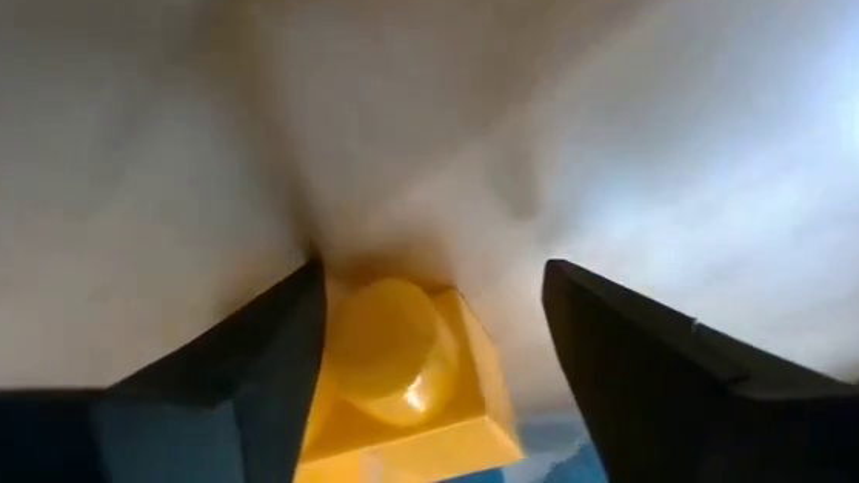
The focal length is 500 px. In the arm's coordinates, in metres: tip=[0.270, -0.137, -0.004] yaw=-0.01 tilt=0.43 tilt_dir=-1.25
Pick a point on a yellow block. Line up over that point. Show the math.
Yellow block: pixel (399, 368)
Going straight down, the gripper lands at: (429, 291)
Offset right in the image ≈ -0.010 m
Offset up in the image ≈ 0.005 m (measured in the arm's xy plane; from this camera angle, the point appears below the landing spot)
Image right, in the arm's axes = (cos(yaw), sin(yaw)) = (cos(-0.01), sin(-0.01)) = (1.000, -0.010)
Image up, in the arm's axes = (-sin(yaw), cos(yaw)) = (0.010, 1.000)
Move = offset right × image right + offset up × image up = -0.010 × (1.000, -0.010) + 0.005 × (0.010, 1.000) = (-0.010, 0.005) m
Target = tip + move = (0.270, -0.137) + (-0.010, 0.005) = (0.260, -0.132) m
Distance to move = √((-0.010)² + 0.005²) = 0.011 m
Lined up already (within 0.02 m)? 0.011 < 0.02, so yes
